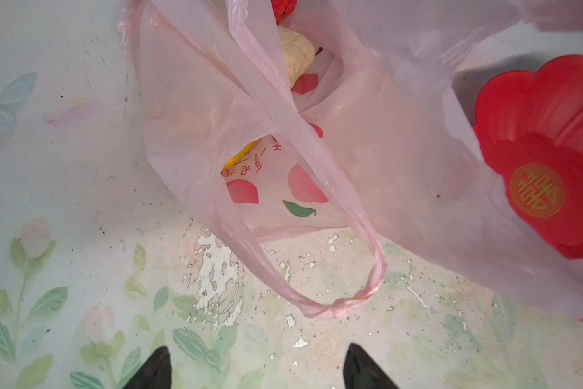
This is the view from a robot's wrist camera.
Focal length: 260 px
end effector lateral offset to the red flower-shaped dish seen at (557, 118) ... 0.356 m right
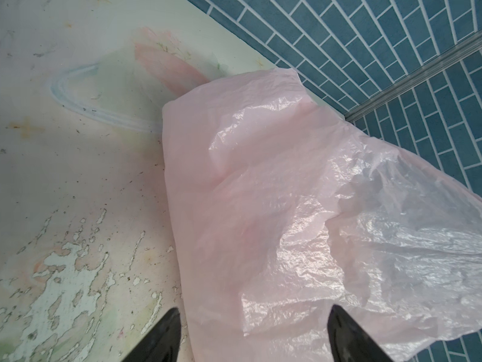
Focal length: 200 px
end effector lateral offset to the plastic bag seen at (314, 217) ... 0.051 m right
